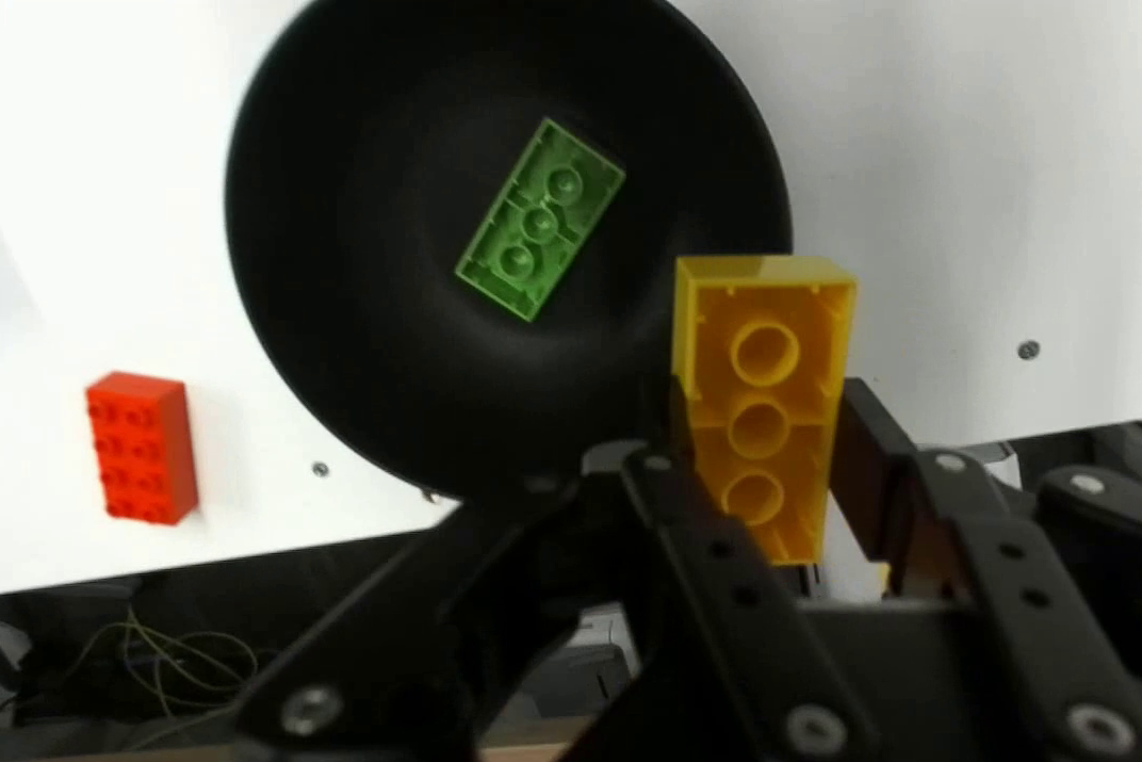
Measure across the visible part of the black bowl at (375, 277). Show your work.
Physical size ≈ 17.2 cm
Edge pixels: (229, 250), (790, 250)
Size in the image = 790 - 229 = 561 px
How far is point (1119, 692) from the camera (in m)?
0.072
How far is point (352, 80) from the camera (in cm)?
24.6
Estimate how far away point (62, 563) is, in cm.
39.3
